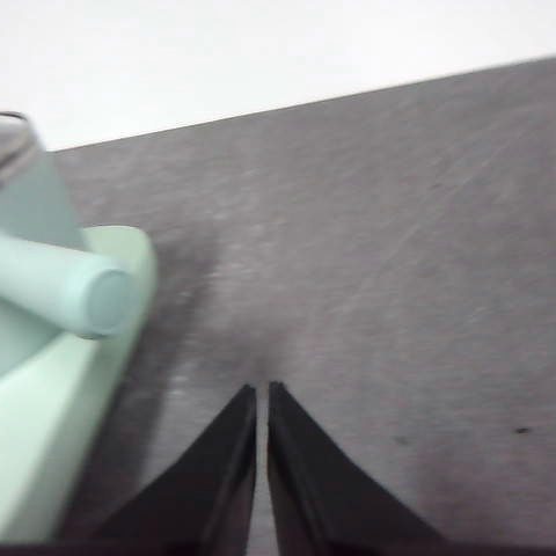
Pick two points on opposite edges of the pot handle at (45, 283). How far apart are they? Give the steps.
Physical size: about 2.8 cm
Edge pixels: (39, 316), (54, 245)
Size in pixels = sqrt((54 - 39)^2 + (316 - 245)^2) = 73 px
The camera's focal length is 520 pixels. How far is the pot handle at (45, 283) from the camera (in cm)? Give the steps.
Depth = focal length * physical size / size in pixels = 520 * 2.8 / 73 = 19.9 cm
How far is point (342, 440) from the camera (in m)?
0.25
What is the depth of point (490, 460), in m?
0.23
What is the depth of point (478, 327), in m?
0.29
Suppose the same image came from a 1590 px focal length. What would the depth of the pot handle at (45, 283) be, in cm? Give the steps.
Depth = focal length * physical size / size in pixels = 1590 * 2.8 / 73 = 61.0 cm
